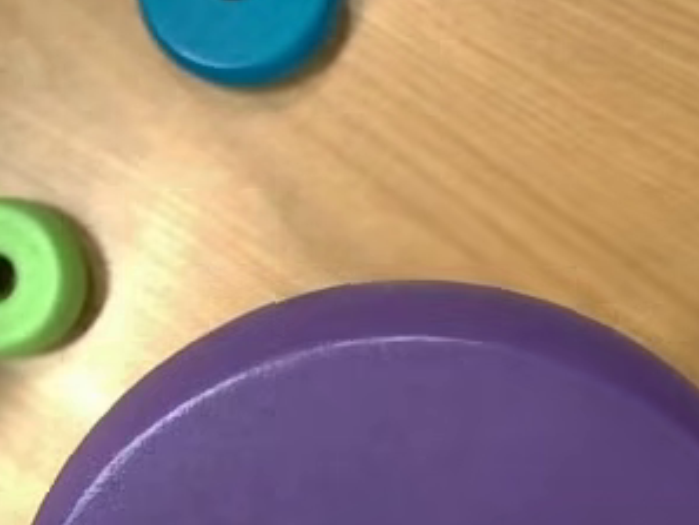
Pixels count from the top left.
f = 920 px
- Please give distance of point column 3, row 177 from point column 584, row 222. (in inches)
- They're about 7.9 inches apart.
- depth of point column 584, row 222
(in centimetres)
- The camera is 30.3 centimetres from point column 584, row 222.
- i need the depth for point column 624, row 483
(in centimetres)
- Approximately 7.2 centimetres.
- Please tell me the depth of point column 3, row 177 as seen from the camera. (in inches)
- Estimated at 12.8 inches.
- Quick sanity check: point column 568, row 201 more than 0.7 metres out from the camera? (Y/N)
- N
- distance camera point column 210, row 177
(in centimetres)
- Roughly 31.7 centimetres.
